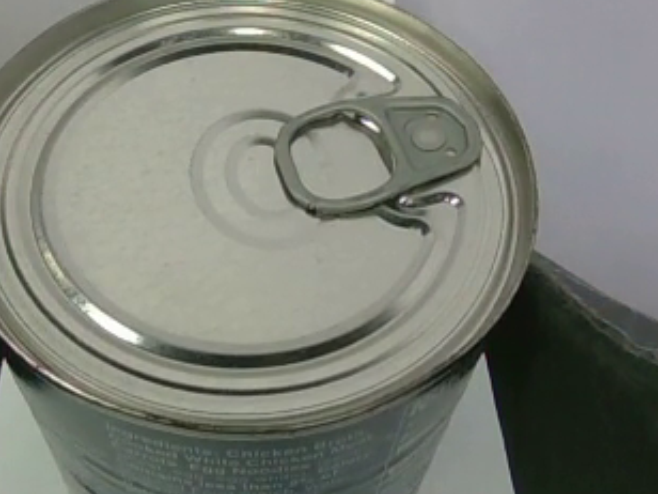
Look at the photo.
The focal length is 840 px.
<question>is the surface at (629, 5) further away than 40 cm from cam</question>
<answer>no</answer>
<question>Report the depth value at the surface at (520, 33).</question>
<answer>32.3 cm</answer>
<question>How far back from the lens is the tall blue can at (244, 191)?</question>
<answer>12.3 cm</answer>
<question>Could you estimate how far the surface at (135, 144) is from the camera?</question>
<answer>12.6 cm</answer>
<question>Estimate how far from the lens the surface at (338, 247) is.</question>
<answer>11.9 cm</answer>
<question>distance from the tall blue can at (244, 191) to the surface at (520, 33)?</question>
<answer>23.0 cm</answer>
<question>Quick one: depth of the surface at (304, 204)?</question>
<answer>12.1 cm</answer>
